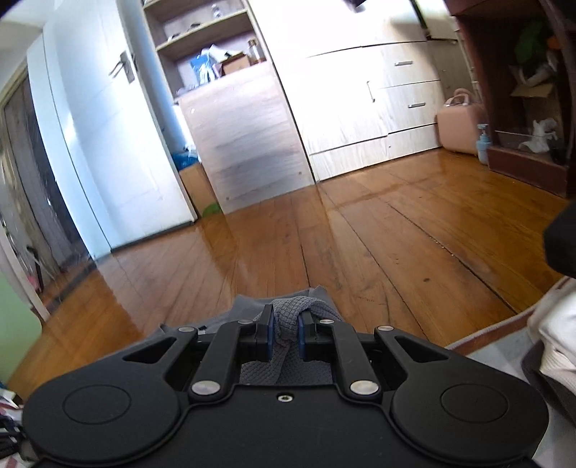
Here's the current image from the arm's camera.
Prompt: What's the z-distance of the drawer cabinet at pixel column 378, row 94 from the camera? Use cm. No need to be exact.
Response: 96 cm

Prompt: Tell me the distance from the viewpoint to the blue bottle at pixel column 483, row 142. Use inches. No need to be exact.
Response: 27 in

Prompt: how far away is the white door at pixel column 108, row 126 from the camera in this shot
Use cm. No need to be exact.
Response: 106 cm

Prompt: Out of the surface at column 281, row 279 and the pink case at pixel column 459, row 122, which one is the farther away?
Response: the pink case at pixel column 459, row 122

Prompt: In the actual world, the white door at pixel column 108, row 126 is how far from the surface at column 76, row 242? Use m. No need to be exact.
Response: 1.34 m

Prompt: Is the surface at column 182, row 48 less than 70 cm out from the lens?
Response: no

